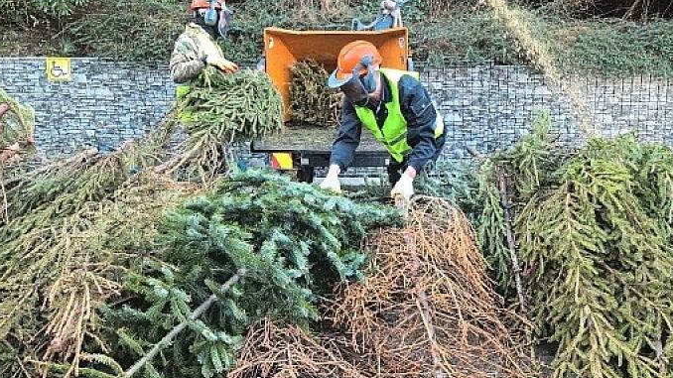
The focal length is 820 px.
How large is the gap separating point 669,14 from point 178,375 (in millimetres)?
11781

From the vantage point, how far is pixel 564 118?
10930 millimetres

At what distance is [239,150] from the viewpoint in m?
5.73

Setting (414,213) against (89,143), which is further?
(89,143)

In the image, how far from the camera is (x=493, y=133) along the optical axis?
35.2 ft

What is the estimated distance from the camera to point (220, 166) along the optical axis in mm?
4791

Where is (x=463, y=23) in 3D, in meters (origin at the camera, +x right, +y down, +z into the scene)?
(1.78, -2.33, 11.47)

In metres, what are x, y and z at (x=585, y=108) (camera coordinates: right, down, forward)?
(3.34, -1.08, 10.98)

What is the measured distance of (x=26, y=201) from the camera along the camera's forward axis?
3748mm

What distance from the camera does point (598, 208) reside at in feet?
10.8

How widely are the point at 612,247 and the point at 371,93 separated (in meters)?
1.65

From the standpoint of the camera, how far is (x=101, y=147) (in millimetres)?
10682

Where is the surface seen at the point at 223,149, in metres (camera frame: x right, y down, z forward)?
(-0.67, -0.24, 4.87)

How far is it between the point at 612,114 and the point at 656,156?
7.63 m

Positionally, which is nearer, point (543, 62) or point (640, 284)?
point (640, 284)

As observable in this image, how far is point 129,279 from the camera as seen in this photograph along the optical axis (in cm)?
295

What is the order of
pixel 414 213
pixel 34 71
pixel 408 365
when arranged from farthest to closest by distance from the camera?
pixel 34 71
pixel 414 213
pixel 408 365

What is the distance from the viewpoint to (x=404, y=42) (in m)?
6.80

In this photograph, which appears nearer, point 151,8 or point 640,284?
point 640,284

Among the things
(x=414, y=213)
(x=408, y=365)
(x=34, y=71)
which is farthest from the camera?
(x=34, y=71)

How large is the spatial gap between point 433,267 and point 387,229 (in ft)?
1.19

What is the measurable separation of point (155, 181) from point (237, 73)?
5.61ft

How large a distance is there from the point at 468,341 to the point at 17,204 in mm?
2124
